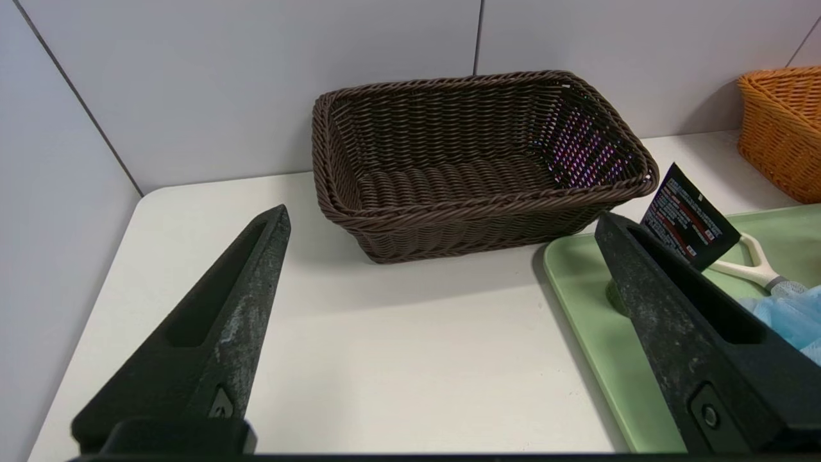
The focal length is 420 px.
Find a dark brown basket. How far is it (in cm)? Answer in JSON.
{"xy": [471, 164], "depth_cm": 50.1}
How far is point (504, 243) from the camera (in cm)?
41.3
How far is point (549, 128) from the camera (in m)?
0.487
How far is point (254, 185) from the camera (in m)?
0.499
